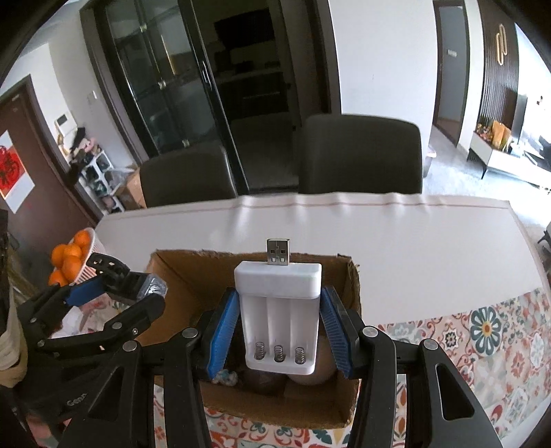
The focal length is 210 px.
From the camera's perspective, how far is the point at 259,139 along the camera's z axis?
232.9 cm

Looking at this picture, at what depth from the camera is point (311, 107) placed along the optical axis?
1.200 metres

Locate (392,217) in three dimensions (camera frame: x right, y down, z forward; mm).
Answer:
(236, -40, 396)

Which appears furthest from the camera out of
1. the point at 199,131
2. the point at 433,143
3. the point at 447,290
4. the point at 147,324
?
the point at 433,143

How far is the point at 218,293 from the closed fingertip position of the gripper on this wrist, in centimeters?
20.9

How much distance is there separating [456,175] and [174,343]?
240.0 centimetres

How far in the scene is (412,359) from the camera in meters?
0.062

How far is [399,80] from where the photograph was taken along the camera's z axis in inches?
30.54

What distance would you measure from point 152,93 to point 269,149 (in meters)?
1.348

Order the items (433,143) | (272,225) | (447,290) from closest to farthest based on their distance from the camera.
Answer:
1. (447,290)
2. (272,225)
3. (433,143)

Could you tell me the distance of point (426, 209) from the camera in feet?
1.288

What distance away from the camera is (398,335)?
0.256 meters

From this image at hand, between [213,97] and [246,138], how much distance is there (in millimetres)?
1409

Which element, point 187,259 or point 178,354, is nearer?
point 178,354

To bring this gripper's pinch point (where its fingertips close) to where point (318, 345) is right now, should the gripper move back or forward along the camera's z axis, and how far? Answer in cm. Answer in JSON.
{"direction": "forward", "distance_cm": 10.8}

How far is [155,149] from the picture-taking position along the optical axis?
140.7cm

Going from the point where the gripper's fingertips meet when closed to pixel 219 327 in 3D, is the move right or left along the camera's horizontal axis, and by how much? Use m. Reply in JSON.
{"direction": "left", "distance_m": 0.027}

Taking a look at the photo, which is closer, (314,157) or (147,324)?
(147,324)

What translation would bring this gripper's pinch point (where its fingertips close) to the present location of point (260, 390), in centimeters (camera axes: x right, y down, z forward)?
(-2.4, 15.7, 8.8)

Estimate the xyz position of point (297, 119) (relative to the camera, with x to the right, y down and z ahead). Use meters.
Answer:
(0.130, -0.827, 1.318)

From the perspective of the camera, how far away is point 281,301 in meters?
0.114

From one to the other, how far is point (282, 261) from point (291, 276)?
0.039 ft

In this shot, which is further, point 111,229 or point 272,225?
point 111,229

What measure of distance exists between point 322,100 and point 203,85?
0.763 meters

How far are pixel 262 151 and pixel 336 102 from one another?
126.9cm

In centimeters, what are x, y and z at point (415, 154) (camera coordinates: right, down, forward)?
(40.0, -24.2, 49.3)

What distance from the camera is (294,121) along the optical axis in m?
1.335
